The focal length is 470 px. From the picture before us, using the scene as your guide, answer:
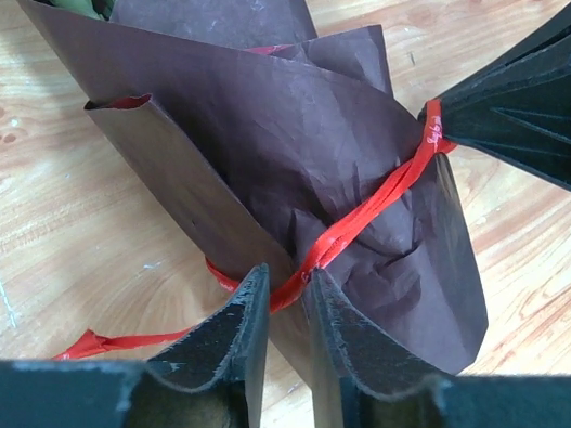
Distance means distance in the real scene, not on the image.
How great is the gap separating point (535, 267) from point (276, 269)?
211mm

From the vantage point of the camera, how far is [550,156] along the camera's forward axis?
0.201 meters

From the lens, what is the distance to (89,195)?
0.194 metres

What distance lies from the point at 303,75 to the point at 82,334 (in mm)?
131

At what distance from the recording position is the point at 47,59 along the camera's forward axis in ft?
0.636

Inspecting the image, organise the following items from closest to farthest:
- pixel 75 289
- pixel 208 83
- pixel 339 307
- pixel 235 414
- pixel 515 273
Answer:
pixel 235 414
pixel 339 307
pixel 208 83
pixel 75 289
pixel 515 273

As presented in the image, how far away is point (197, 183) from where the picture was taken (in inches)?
5.82

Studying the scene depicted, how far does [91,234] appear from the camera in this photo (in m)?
0.192

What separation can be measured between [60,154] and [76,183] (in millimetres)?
13

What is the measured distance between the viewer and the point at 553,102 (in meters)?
0.179

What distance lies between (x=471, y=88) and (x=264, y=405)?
16.6 centimetres

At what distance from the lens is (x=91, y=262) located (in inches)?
7.51

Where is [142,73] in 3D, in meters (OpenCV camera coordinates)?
(-0.045, -0.045, 0.150)

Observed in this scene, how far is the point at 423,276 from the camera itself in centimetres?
15.3

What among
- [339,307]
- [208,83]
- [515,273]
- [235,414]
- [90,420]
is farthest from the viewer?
[515,273]

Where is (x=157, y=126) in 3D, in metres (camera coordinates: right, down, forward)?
(-0.038, -0.026, 0.140)

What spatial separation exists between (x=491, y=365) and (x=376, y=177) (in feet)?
0.572

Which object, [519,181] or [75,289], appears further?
[519,181]

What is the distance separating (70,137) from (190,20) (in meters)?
0.068

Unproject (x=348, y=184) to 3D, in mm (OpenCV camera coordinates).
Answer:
(20, -9, 147)

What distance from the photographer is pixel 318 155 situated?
145mm

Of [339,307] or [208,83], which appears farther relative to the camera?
[208,83]

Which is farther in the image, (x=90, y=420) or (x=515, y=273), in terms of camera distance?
(x=515, y=273)
